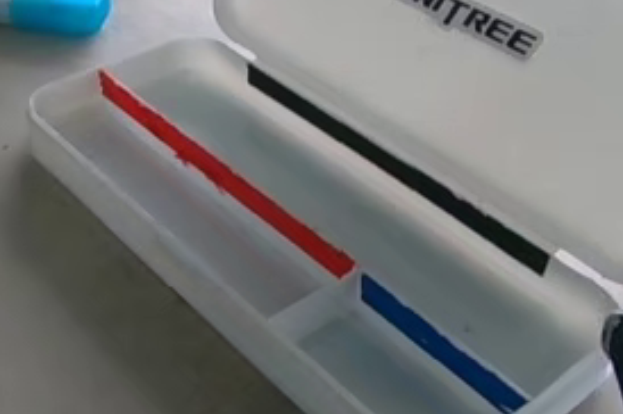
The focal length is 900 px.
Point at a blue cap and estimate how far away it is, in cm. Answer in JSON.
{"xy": [67, 10], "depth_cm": 36.8}
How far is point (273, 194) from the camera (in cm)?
29.7
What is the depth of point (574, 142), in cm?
25.7
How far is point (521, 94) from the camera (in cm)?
26.7
